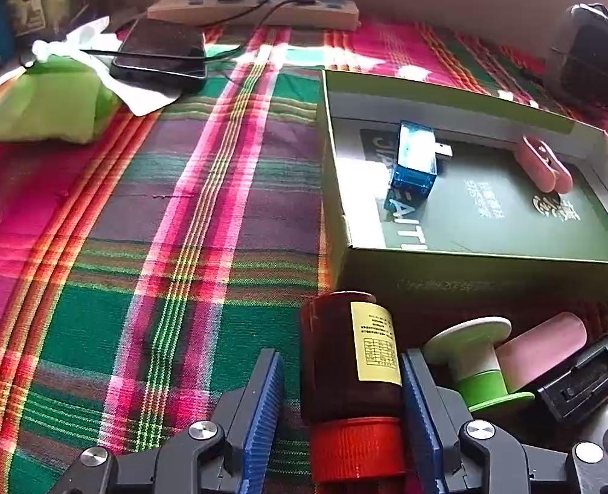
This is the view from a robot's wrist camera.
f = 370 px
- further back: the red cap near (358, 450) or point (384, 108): point (384, 108)
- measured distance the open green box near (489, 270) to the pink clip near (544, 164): 13.3 cm
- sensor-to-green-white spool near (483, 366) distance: 10.7 cm
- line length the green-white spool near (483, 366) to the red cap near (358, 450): 5.0 cm
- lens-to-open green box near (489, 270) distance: 12.6 cm
